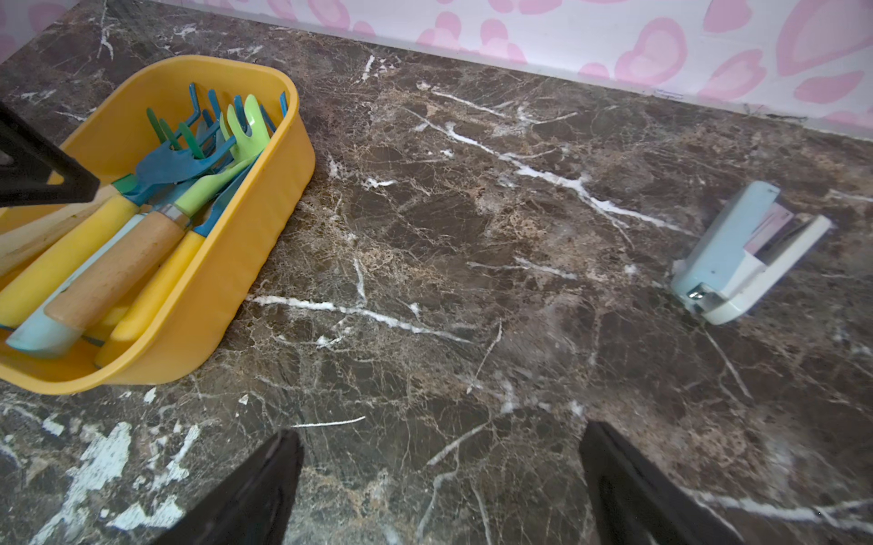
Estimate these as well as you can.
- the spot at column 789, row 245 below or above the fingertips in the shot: Above.
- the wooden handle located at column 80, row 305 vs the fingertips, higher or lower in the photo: Higher.
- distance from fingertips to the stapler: 22.5cm.
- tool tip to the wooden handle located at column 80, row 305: 25.7cm.
